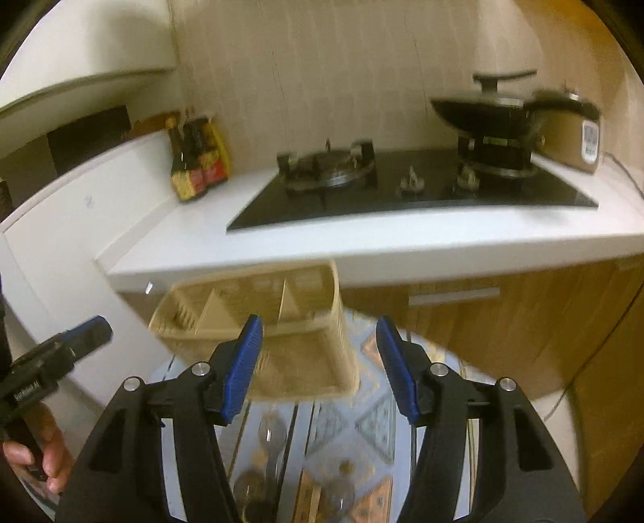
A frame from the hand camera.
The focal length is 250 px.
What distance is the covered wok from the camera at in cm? roughly 32.5 cm
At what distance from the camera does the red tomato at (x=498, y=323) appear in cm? This photo doesn't show any red tomato.
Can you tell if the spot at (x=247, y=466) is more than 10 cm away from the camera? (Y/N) Y
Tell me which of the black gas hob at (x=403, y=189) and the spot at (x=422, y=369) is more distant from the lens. the black gas hob at (x=403, y=189)
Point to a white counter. (x=362, y=237)
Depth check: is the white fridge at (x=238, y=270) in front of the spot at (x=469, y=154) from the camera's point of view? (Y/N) I can't spot any white fridge.
